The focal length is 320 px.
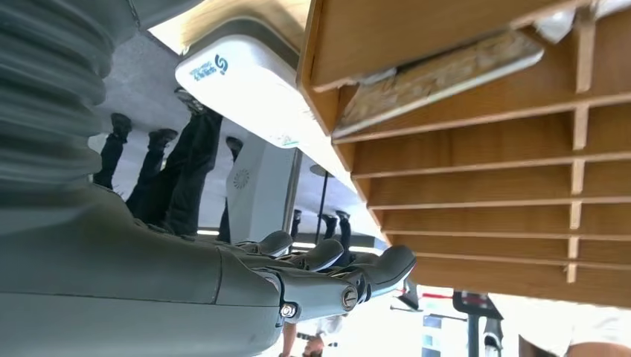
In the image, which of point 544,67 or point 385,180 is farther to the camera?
point 385,180

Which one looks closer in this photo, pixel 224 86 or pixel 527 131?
pixel 527 131

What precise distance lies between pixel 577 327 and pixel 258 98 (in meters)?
0.839

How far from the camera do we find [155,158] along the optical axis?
7.408 feet

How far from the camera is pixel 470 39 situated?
3.93 inches

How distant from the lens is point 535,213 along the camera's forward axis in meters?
0.156

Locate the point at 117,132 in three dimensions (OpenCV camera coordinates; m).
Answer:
(-1.335, -0.337, 2.151)

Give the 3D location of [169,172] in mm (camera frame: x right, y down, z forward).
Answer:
(-706, -47, 1553)

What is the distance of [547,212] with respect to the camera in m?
0.154

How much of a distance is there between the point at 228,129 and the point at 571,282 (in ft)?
6.877

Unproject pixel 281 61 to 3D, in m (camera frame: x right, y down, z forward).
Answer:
(-0.020, -0.073, 0.192)

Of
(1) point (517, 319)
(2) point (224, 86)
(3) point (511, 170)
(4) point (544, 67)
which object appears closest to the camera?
(4) point (544, 67)

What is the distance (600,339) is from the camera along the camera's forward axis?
25.78 inches

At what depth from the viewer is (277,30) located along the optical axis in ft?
0.641

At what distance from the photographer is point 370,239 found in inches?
225.26

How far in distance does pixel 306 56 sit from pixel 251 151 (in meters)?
1.271

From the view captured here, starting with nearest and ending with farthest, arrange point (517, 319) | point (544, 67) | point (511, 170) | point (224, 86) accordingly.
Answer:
point (544, 67) → point (511, 170) → point (224, 86) → point (517, 319)

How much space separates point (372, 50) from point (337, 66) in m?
0.016

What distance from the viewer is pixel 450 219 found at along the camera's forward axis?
0.580 ft

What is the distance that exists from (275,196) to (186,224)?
425mm

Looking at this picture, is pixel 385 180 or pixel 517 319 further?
pixel 517 319

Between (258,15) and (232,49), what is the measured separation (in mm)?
27

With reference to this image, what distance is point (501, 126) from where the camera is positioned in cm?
13.6
